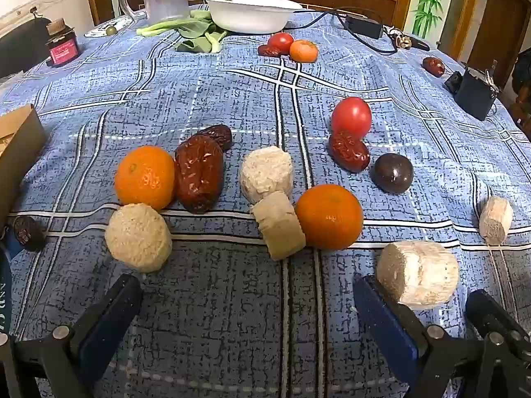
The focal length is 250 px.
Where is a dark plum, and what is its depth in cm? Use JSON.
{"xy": [393, 173], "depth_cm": 13.5}
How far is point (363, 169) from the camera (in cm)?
14.8
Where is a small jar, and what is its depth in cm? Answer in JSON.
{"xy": [62, 47], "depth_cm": 29.0}
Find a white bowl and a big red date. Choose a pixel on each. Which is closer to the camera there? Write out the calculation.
White bowl: at (250, 10), depth ~ 25.9 cm
Big red date: at (199, 173), depth ~ 12.4 cm
Depths: 12.4 < 25.9
Answer: big red date
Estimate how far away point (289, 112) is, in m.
0.19
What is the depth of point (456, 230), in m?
0.13
